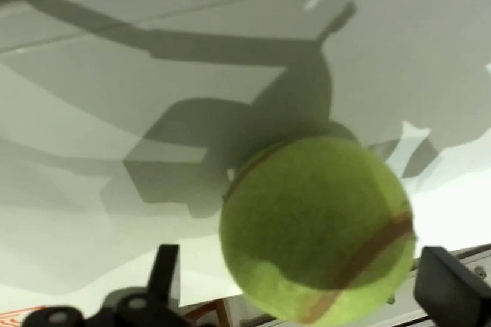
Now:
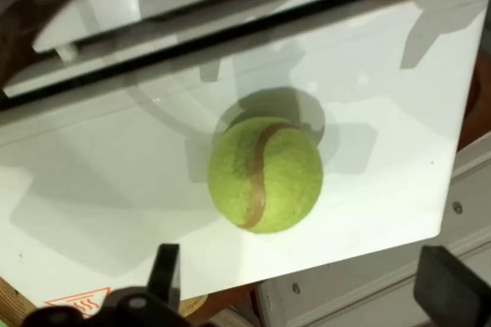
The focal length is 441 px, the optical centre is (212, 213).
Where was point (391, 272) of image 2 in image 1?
hidden
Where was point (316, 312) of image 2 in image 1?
hidden
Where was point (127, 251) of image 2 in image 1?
[71, 266]
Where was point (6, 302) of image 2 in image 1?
out of view
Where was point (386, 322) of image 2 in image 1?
hidden
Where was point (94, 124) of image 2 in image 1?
[1, 64]
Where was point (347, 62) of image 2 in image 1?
out of view
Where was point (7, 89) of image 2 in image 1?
out of view
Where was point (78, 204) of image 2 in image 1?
out of view
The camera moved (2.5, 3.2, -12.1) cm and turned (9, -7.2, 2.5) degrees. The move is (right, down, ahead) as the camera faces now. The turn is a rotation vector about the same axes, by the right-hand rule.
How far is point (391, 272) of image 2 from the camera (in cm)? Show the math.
Same point in image 1: hidden, so can't triangulate
Depth ≈ 153.7 cm
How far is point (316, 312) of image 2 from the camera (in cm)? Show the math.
Same point in image 1: hidden, so can't triangulate
Depth ≈ 164.9 cm
